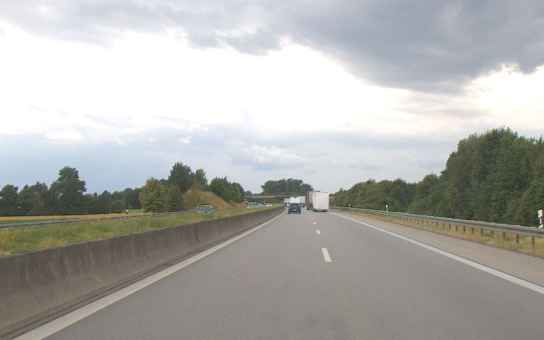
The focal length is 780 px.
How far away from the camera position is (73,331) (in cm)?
932

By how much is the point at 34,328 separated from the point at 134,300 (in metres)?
2.69

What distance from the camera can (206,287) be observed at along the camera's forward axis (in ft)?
46.2

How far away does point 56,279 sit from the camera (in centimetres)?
1135

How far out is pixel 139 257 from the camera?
1675cm

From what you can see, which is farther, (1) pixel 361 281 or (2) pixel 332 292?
(1) pixel 361 281

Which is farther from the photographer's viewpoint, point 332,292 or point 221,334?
point 332,292

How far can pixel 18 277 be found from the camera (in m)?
9.99

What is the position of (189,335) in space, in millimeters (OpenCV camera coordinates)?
(-942, 1810, 8967)

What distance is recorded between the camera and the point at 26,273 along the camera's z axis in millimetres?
10242

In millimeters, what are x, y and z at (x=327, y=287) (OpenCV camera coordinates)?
(1009, 2034, 14072)

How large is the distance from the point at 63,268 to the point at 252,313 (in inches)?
118

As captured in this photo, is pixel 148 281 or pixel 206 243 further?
pixel 206 243

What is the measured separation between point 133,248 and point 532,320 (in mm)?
8934

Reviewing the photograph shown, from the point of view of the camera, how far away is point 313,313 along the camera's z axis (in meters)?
10.7

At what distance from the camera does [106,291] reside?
13358mm

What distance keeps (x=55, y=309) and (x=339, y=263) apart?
32.2ft

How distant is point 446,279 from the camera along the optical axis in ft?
50.1

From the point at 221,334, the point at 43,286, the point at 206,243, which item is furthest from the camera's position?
the point at 206,243

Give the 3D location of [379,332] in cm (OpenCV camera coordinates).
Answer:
(126, 183, 907)

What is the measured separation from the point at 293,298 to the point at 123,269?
408cm

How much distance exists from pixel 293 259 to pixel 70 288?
9.51 metres

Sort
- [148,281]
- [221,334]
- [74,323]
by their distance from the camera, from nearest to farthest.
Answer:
[221,334]
[74,323]
[148,281]
